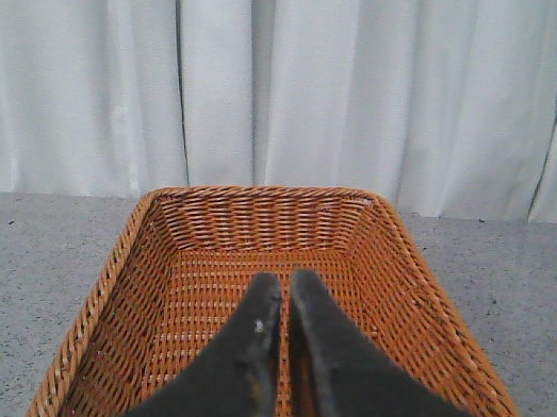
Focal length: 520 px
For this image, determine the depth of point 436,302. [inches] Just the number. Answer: 14.2
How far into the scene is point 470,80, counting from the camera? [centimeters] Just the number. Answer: 58.8
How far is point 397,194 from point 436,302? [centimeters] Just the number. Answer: 32.4
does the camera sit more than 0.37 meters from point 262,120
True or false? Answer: true
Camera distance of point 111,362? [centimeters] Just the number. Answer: 33.3
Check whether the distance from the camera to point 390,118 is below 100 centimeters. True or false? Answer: true
